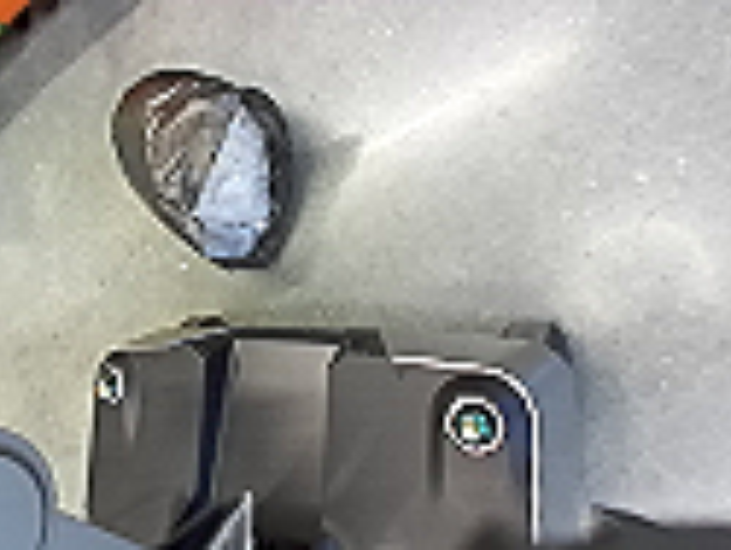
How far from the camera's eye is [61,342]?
1.274 meters

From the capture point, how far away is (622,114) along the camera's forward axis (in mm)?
720

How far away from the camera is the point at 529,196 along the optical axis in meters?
0.772

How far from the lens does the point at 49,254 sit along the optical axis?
4.243ft

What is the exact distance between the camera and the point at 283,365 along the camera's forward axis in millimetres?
694

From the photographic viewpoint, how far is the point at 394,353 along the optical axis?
58.0cm

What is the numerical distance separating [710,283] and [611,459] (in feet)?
0.855

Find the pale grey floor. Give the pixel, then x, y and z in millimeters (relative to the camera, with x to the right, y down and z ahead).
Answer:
(470, 190), at (158, -129, 809)

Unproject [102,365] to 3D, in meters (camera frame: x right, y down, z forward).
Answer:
(-0.395, 0.136, 0.777)

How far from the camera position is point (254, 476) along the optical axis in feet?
2.209

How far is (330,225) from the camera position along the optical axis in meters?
0.916

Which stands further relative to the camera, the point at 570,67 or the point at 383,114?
the point at 383,114

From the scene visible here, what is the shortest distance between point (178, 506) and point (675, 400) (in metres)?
0.653

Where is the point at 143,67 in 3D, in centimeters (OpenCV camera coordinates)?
(-48.1, -45.1, 112.4)

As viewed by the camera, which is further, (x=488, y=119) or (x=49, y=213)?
(x=49, y=213)

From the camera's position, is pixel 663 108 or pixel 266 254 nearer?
pixel 663 108

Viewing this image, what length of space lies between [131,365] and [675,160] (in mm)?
793

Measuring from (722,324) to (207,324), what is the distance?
77.5cm
